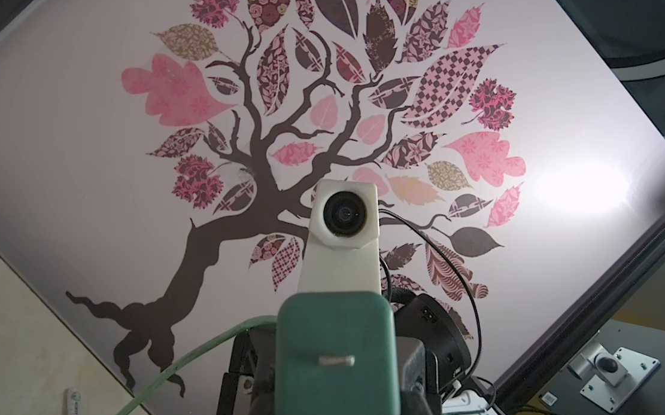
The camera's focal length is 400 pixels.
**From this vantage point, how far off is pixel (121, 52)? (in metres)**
Roughly 0.661 meters from the viewpoint.

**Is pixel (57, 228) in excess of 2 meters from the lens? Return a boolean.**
false

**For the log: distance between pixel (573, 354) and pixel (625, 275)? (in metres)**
Straight line: 0.160 meters.

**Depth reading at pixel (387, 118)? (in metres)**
The camera is 0.694 meters from pixel (387, 118).

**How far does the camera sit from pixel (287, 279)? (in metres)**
0.703 meters or so.

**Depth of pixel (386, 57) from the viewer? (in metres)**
It's roughly 0.687 meters from the lens.

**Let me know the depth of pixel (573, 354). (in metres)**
0.707 meters from the camera.

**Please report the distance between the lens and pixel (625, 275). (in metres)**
Roughly 0.714 meters from the viewpoint.

